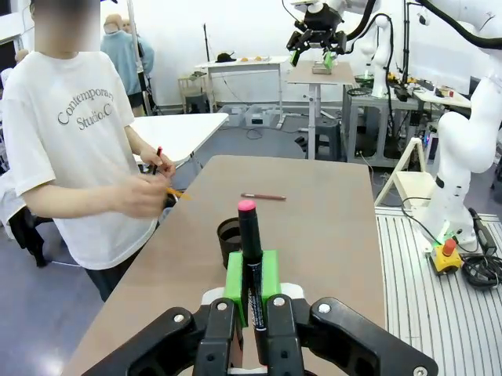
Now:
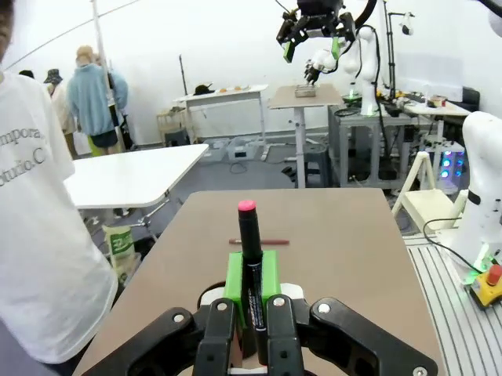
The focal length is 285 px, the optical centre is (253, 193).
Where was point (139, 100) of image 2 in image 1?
[162, 64]
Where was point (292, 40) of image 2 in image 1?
[298, 49]
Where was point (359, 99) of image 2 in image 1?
[372, 80]
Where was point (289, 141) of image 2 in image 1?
[305, 112]
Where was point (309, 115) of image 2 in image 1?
[324, 90]
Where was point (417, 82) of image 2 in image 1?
[428, 71]
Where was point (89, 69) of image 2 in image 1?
[117, 36]
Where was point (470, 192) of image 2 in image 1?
[437, 177]
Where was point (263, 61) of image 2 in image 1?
[285, 34]
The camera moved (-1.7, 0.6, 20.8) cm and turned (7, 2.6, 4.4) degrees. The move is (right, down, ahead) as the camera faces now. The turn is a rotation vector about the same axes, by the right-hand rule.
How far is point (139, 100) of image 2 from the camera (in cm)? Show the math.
Match in image 1: (162, 64)
Lens distortion: too large to triangulate
Depth by eye ≈ 436.7 cm
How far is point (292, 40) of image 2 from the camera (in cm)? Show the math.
Match in image 1: (298, 49)
Lens distortion: too large to triangulate
Depth by eye ≈ 50.1 cm
